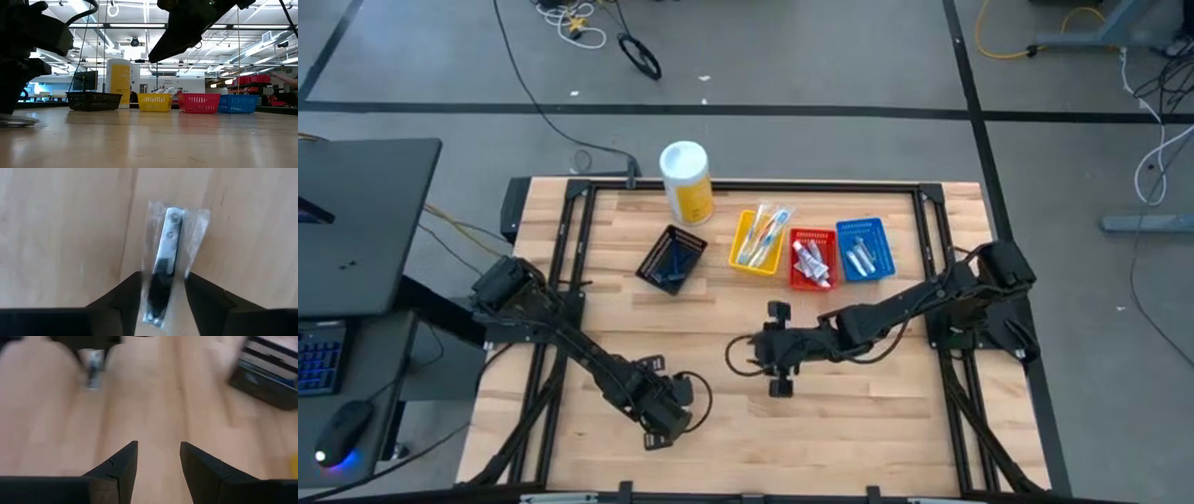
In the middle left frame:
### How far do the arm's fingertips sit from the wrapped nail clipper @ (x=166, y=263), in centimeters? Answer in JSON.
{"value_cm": 1.7}

